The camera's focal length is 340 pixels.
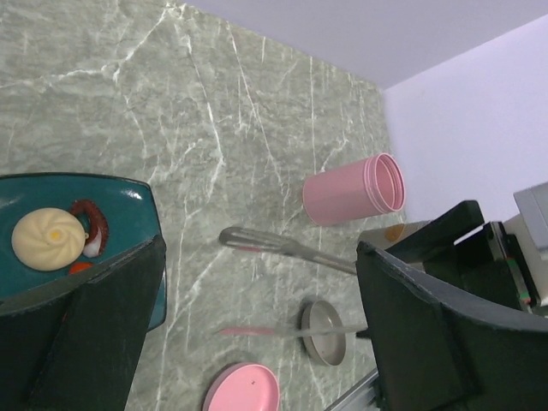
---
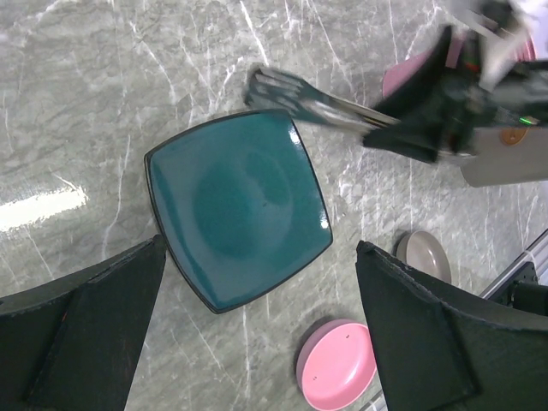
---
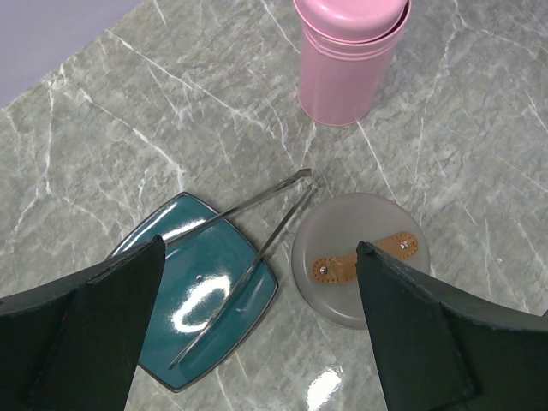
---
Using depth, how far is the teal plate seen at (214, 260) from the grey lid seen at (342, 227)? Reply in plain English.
Just about 0.196 meters.
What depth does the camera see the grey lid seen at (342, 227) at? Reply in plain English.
About 0.259 meters.
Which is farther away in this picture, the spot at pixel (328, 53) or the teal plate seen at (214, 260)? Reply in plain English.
The teal plate seen at (214, 260) lies farther out.
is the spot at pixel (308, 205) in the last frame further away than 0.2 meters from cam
Yes
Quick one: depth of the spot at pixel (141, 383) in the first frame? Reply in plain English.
Depth: 0.379 meters.
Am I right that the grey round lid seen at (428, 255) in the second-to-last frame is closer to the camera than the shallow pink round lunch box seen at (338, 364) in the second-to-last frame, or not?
No
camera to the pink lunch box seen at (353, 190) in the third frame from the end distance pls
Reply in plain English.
0.568 meters.
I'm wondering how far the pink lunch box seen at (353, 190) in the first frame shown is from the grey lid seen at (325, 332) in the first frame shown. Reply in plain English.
Best guess: 0.261 meters.
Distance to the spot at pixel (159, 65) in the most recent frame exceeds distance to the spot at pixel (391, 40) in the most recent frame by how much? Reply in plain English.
Approximately 0.178 meters.
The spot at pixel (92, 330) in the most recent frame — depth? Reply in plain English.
The camera is 0.092 meters from the spot at pixel (92, 330) in the most recent frame.
